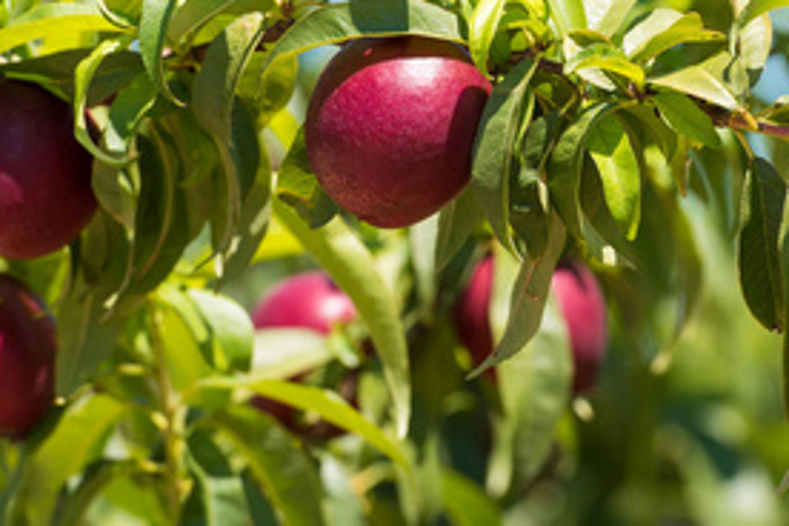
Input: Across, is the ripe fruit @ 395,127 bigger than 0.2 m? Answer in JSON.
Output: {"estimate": false}
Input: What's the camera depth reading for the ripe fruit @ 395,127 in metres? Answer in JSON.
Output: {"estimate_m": 0.835}
